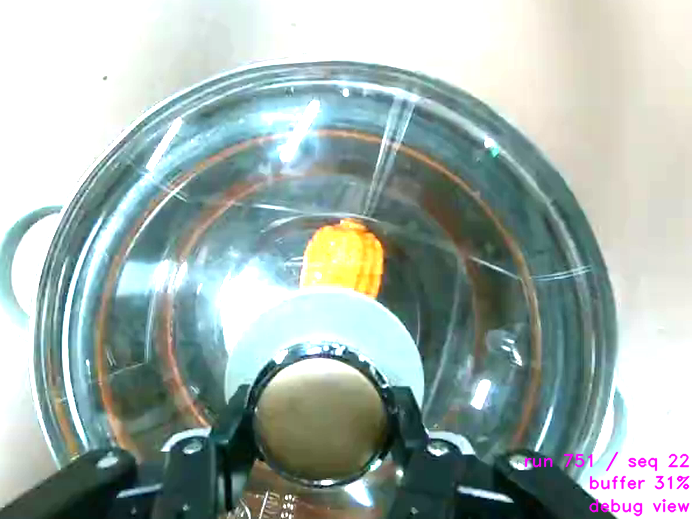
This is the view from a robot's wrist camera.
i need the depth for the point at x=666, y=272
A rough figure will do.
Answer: Approximately 13 inches.
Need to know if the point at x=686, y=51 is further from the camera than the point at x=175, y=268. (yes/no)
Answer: Yes
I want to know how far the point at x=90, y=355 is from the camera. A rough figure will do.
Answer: Depth: 8 inches.
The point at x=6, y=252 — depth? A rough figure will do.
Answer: The depth is 8 inches.
